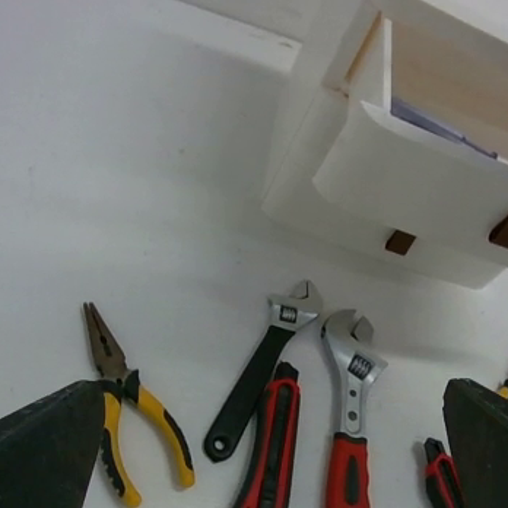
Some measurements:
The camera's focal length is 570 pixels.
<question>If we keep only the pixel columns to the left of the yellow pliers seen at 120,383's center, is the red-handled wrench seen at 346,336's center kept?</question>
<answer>No</answer>
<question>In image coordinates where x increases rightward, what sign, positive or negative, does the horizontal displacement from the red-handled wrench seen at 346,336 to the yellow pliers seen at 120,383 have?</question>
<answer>Negative</answer>
